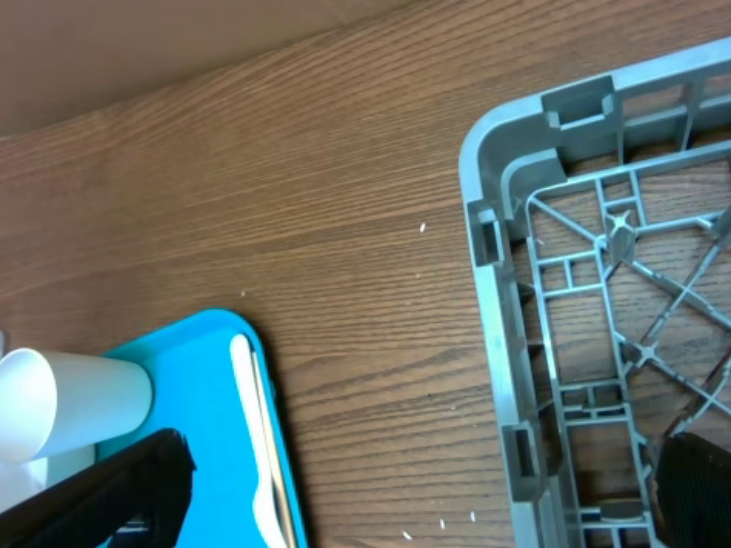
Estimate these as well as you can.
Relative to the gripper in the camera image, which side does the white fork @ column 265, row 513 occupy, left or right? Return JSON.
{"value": "left"}
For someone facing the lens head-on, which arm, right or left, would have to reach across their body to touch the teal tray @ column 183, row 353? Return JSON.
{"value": "left"}
